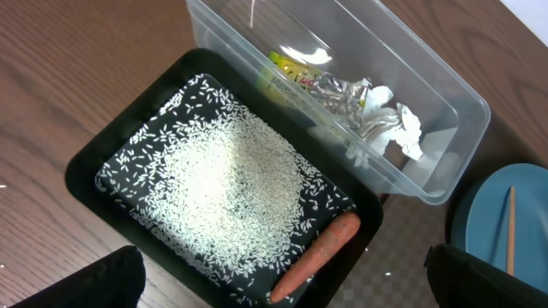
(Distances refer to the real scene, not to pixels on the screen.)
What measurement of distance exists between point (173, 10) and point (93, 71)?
0.363 feet

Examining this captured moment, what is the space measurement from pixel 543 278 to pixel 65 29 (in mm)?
659

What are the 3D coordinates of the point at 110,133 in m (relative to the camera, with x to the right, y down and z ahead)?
(-0.153, -0.019, 0.285)

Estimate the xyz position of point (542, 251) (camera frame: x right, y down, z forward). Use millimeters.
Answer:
(370, 134, 397)

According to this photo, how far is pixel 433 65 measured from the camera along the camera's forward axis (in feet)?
0.998

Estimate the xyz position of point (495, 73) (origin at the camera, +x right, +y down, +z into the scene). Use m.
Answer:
(0.338, -0.123, 0.441)

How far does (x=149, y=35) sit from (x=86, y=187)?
0.174 meters

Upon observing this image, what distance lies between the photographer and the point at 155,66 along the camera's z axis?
330 mm

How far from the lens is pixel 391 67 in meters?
0.342

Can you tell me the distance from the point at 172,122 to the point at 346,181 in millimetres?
202

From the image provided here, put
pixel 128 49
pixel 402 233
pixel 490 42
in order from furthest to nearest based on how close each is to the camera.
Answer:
pixel 490 42 > pixel 402 233 > pixel 128 49

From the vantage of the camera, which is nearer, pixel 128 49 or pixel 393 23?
pixel 393 23

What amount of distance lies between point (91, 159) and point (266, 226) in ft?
0.605

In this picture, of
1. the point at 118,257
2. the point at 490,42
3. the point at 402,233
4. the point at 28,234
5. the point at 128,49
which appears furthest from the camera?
the point at 490,42

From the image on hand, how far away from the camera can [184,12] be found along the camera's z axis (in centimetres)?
34.6

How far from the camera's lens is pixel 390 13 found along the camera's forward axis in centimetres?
29.1

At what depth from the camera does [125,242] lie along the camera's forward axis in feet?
0.983

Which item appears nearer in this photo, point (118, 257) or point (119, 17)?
point (118, 257)

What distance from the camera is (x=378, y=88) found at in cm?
37.1

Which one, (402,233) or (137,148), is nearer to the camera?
(137,148)

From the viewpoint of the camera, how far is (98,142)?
0.280 m

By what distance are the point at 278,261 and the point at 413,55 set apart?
0.263 metres

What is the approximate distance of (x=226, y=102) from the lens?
0.340m
